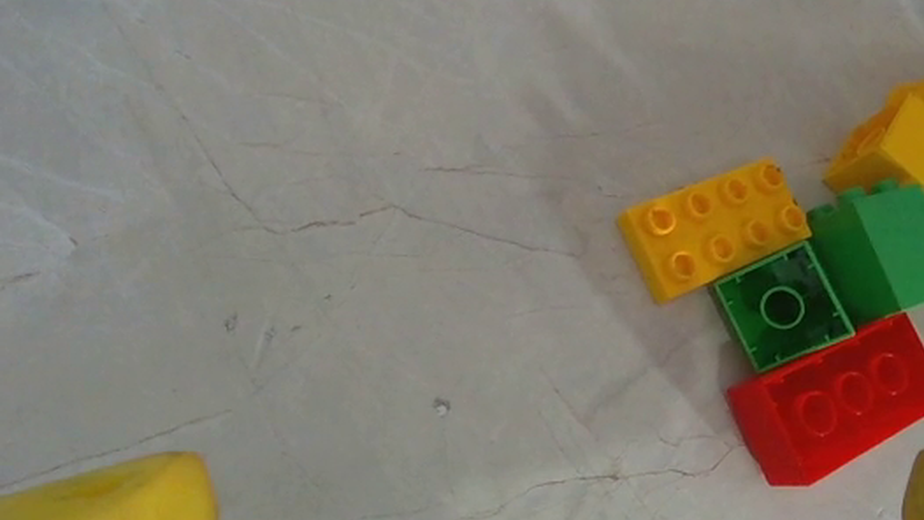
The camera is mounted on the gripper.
Relative to my fingers, the red brick at [840, 401] is on my right.
The picture puts the red brick at [840, 401] at a depth of 8.1 inches.
